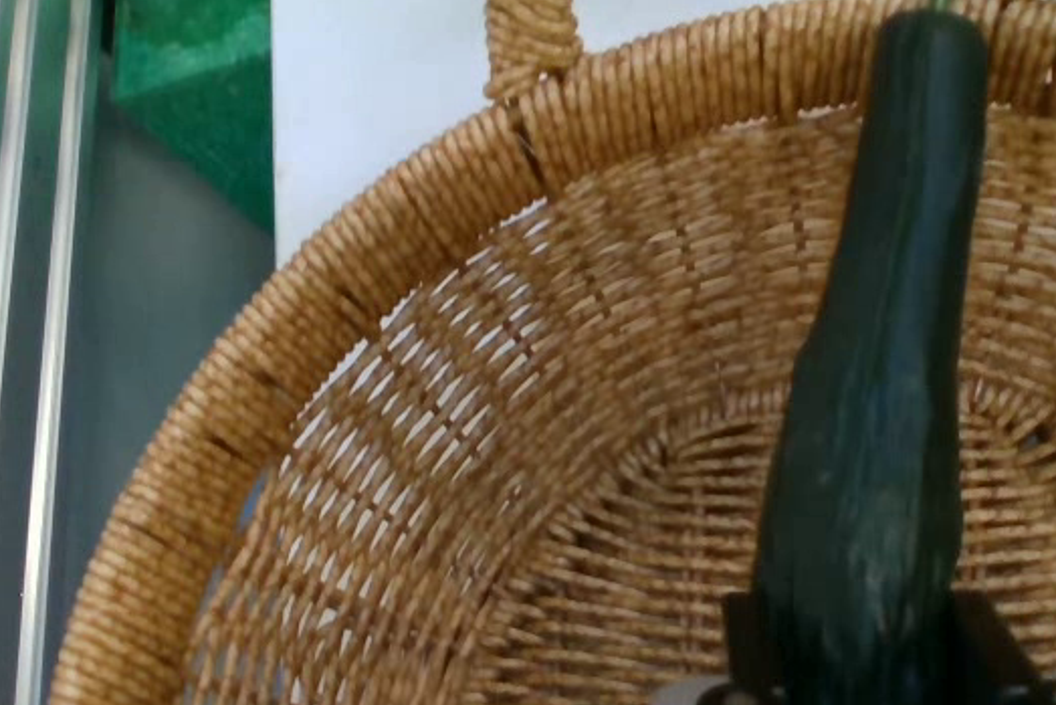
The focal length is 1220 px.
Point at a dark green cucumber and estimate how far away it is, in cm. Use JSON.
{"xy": [877, 514], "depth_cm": 17.2}
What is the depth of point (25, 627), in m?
0.408
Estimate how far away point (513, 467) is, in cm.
27.3
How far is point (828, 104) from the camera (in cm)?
23.2
